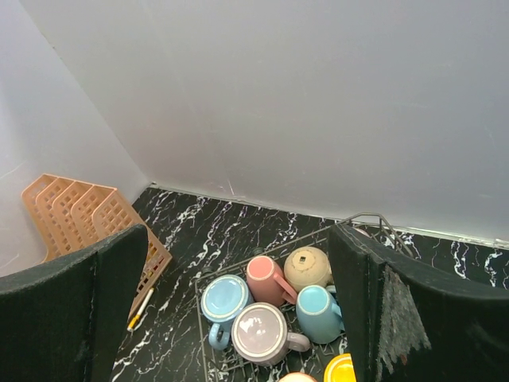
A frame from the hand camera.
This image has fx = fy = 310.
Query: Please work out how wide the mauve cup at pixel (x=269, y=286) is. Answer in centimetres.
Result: approximately 7.5cm
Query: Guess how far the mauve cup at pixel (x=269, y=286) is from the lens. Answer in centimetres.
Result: approximately 62.2cm
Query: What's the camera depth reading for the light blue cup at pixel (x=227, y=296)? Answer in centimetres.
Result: approximately 62.7cm
